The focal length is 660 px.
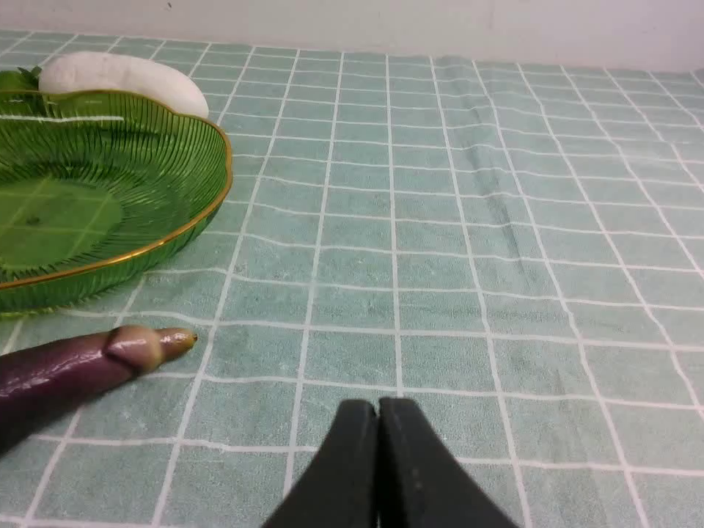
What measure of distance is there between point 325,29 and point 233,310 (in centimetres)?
47.4

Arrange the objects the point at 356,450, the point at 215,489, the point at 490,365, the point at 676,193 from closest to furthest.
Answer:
1. the point at 356,450
2. the point at 215,489
3. the point at 490,365
4. the point at 676,193

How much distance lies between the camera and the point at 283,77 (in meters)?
0.67

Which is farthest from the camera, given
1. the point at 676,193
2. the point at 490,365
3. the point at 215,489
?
the point at 676,193

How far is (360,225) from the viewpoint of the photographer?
438mm

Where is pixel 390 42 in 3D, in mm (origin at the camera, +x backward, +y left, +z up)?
(-740, -43, 244)

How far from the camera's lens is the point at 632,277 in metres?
0.41

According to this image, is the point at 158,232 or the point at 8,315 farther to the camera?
the point at 158,232

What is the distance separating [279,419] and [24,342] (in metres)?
0.14

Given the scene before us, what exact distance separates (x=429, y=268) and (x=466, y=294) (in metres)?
0.03

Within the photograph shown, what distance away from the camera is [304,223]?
17.15 inches

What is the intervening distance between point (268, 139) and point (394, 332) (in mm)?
254

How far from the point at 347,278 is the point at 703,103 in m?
0.48

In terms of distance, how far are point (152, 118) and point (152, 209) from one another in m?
0.08

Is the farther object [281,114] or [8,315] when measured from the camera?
[281,114]

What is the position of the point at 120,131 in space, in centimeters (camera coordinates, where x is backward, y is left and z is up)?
(-47.9, 16.5, 9.4)

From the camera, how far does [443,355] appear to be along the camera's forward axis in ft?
1.10

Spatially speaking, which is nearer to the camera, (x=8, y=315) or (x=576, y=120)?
(x=8, y=315)

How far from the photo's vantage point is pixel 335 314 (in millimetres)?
359

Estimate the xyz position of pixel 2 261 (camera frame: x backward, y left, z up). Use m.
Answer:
(-0.381, 0.198, 0.001)

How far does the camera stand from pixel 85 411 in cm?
29.3

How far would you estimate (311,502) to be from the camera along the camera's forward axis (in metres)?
0.08

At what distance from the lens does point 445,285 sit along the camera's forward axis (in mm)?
387
